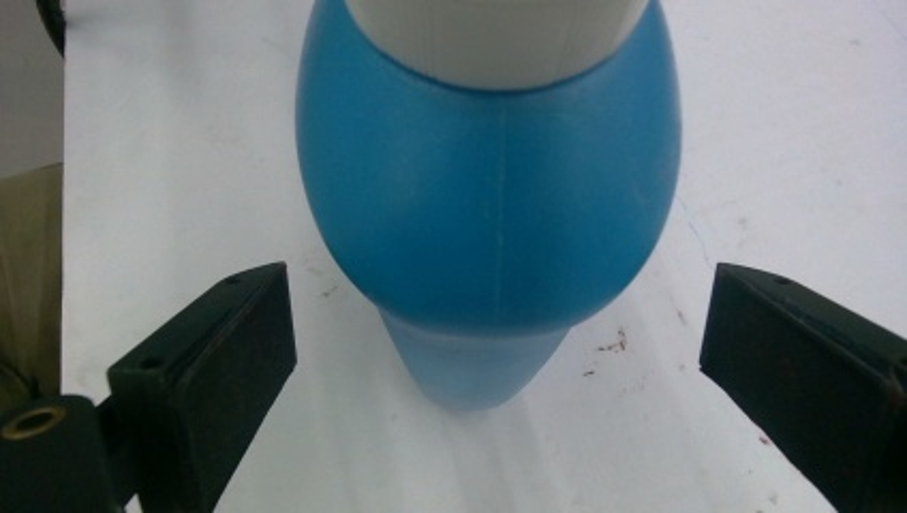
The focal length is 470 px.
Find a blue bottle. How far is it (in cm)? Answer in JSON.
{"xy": [486, 201], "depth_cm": 4.9}
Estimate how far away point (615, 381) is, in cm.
20.3
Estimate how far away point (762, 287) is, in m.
0.080
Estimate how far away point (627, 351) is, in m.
0.208
